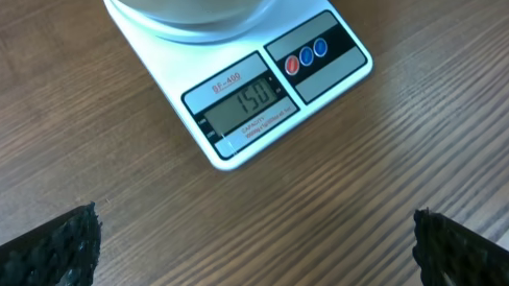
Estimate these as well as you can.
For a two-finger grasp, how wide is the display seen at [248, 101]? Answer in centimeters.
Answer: approx. 2.0 centimeters
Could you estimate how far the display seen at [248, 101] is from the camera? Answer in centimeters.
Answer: approx. 24.2 centimeters
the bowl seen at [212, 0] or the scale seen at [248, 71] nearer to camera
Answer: the bowl
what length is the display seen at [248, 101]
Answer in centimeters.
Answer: approx. 5.1 centimeters
